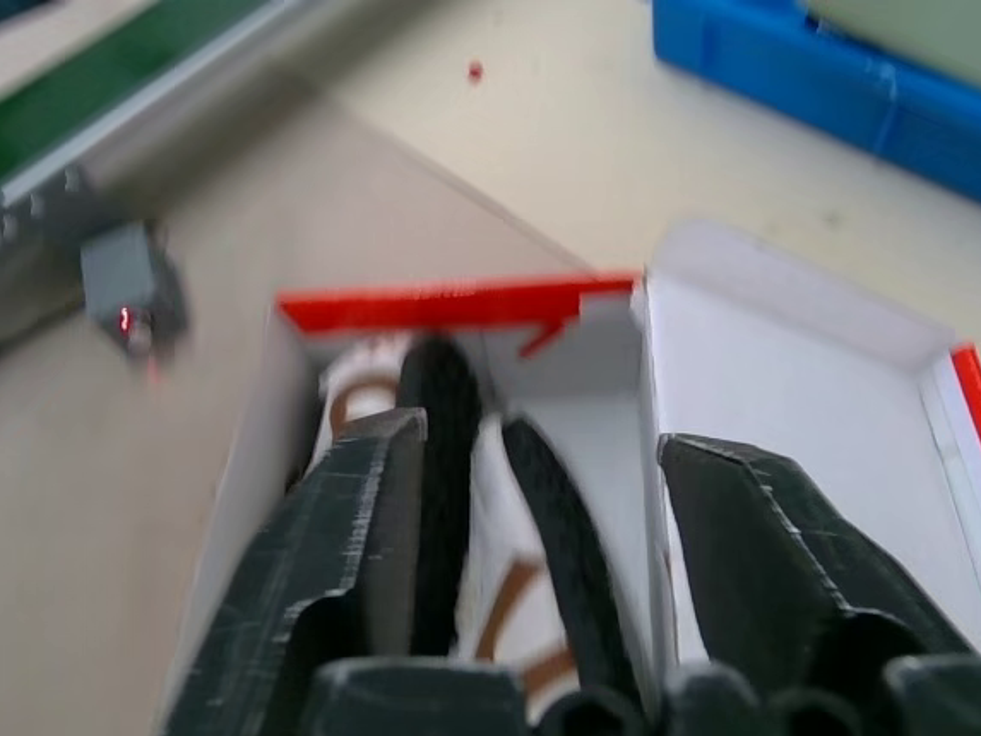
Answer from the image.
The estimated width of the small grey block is 51 mm.
